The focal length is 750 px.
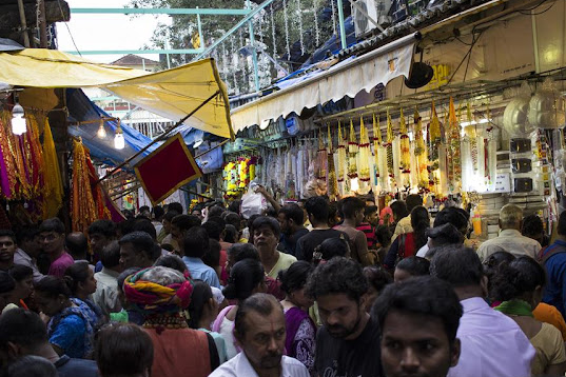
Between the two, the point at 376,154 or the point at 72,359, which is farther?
the point at 376,154

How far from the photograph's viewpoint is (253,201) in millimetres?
12415

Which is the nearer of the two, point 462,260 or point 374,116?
point 462,260

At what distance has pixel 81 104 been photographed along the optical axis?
11.7 meters

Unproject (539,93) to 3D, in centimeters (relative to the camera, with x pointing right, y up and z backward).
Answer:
(278, 104, -810)

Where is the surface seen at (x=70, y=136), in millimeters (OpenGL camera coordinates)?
(-3113, 763, -11088)

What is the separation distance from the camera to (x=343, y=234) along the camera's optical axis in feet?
22.2

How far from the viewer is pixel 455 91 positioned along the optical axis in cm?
932

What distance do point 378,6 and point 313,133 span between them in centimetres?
314

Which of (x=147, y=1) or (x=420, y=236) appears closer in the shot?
(x=420, y=236)

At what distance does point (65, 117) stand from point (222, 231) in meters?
3.83

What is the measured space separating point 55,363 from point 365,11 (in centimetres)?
824

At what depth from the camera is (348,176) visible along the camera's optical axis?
11346mm

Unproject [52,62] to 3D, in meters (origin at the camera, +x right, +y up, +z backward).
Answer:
(-2.54, 1.39, -8.35)

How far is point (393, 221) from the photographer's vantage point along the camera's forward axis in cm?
1019

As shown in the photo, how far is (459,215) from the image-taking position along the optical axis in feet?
21.5

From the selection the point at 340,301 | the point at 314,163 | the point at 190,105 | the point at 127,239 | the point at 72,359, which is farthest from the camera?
the point at 314,163

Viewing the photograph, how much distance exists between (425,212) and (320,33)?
9852 millimetres

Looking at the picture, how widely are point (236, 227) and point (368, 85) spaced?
2694mm

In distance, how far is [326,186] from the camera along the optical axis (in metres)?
12.1

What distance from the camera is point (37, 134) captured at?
898 cm

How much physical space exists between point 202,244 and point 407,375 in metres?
3.94

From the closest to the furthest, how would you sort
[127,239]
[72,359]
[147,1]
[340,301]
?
[340,301], [72,359], [127,239], [147,1]
